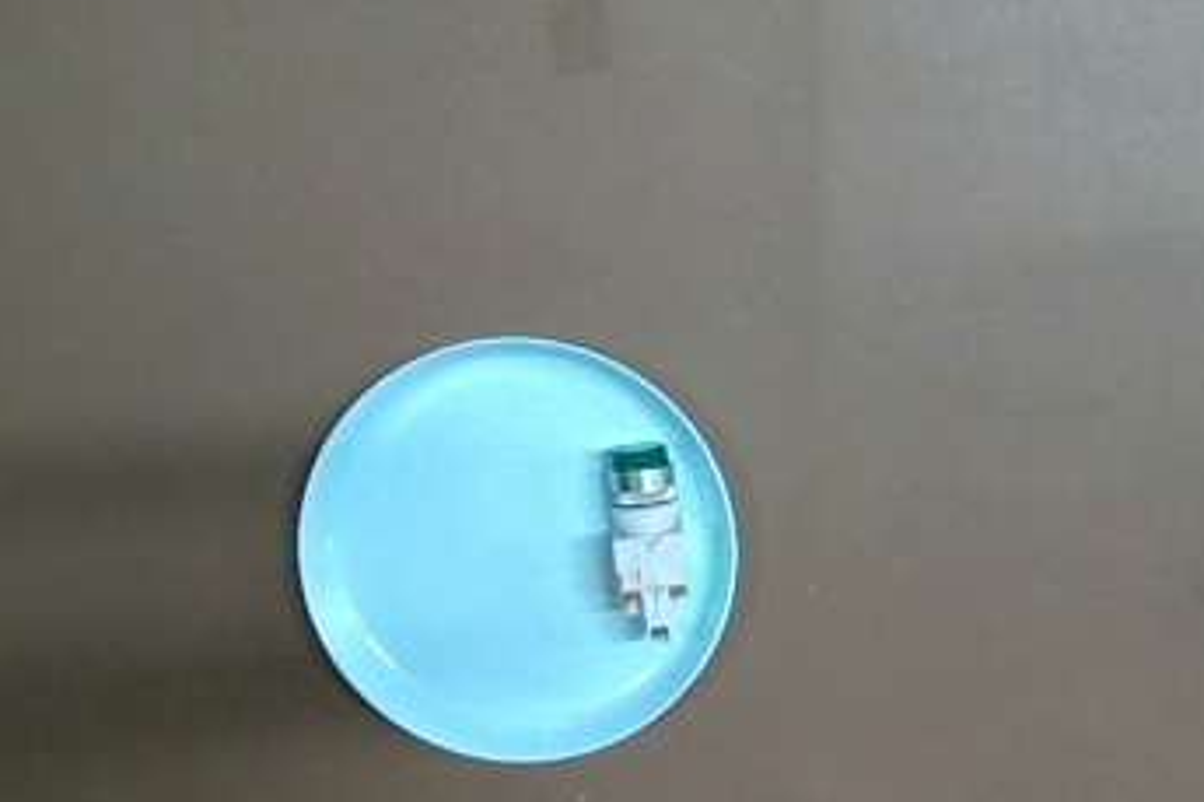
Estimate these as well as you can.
- How far away from the viewer does the blue plate seen at <460, 593> sit? Answer in a sentence.
- It's about 584 millimetres away.
- Please work out how wide the blue plate seen at <460, 593> is. Tell me briefly.
- About 182 millimetres, judging by the image.
